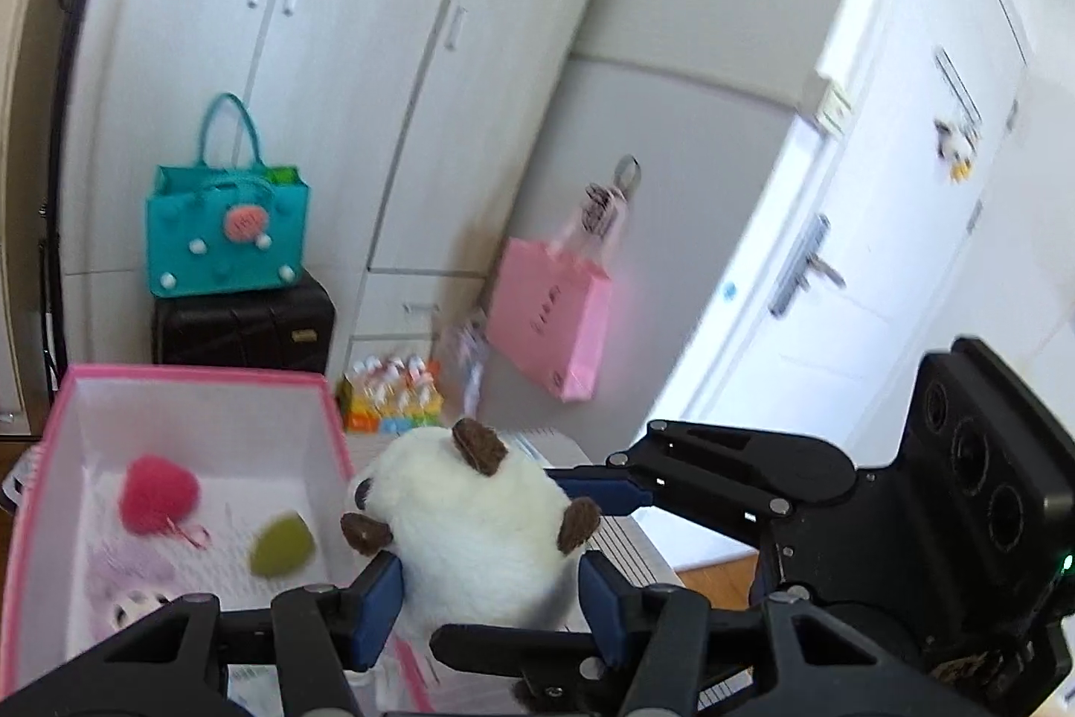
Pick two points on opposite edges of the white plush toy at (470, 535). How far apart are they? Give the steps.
Physical size ≈ 5.9 cm
Edges: (409, 619), (529, 456)
Size in the image = √((529 - 409)² + (619 - 456)²) = 202 px
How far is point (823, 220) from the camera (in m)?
0.841
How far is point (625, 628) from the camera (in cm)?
10.4
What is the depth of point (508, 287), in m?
1.232
